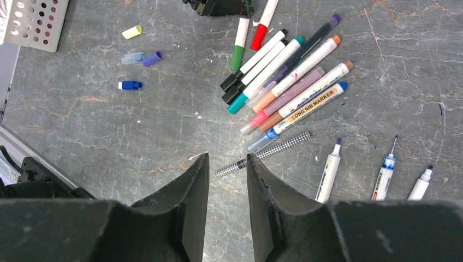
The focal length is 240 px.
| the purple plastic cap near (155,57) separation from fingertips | 262 mm |
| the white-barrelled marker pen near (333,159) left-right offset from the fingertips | right: 113 mm |
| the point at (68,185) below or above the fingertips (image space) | below |
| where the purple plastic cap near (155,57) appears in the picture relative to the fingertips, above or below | above |
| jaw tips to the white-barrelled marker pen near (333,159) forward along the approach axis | 56 mm |
